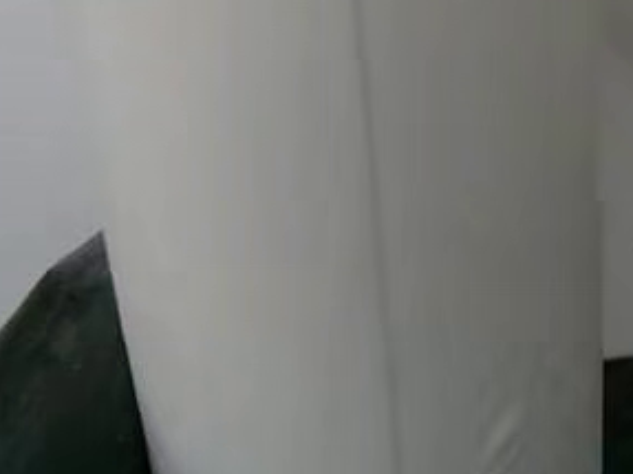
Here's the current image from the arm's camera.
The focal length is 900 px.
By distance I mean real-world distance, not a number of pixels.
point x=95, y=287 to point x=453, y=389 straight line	1 inch
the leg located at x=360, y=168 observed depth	2 inches
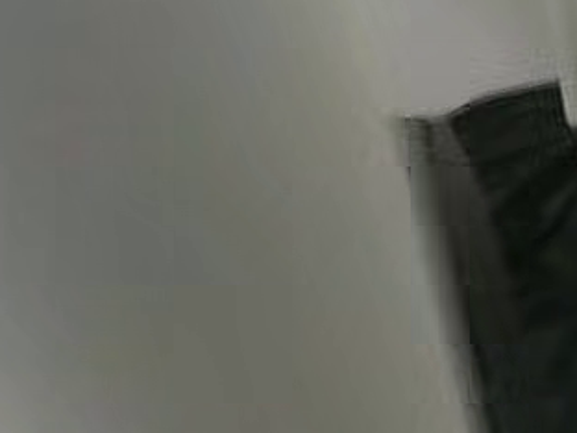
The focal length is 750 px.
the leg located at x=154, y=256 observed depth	2 inches
